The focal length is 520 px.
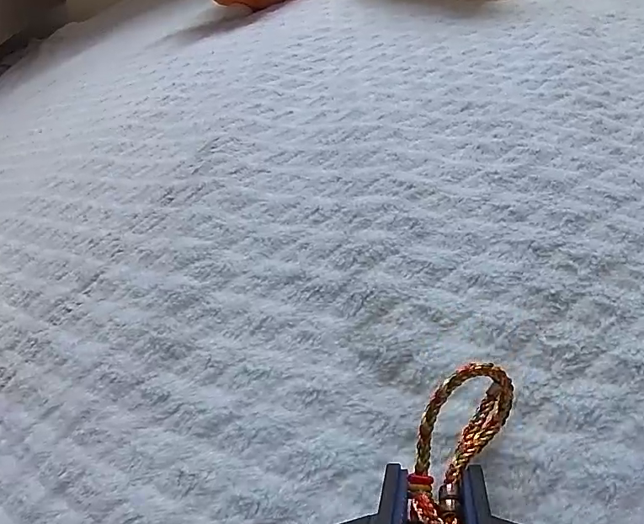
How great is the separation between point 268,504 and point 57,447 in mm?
87

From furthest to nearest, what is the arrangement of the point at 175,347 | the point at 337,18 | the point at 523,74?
the point at 337,18, the point at 523,74, the point at 175,347

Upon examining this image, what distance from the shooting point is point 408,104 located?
0.849 ft

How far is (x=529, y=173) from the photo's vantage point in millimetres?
196

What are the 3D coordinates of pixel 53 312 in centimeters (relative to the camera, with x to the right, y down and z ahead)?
(-12.3, 1.6, 21.3)

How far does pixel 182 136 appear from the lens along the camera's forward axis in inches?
11.65

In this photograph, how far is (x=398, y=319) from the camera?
0.158 metres

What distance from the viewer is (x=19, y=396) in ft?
0.597

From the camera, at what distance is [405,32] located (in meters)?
0.343

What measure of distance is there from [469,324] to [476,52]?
0.712 feet

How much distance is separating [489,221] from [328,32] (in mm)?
261

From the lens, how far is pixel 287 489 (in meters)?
0.126

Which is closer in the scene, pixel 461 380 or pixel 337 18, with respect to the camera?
pixel 461 380

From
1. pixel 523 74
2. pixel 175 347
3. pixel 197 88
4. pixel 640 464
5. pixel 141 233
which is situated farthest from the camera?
pixel 197 88

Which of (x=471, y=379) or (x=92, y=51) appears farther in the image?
(x=92, y=51)

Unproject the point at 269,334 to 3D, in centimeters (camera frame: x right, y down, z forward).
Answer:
(-1.7, 2.3, 16.7)

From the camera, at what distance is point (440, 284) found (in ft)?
0.539

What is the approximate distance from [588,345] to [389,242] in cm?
7.9

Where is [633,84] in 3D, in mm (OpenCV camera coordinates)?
(166, -110, 243)

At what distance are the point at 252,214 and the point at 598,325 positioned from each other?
0.142m

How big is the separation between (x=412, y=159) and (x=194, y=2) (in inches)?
22.29

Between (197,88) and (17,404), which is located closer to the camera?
(17,404)

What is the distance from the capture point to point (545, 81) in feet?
0.838
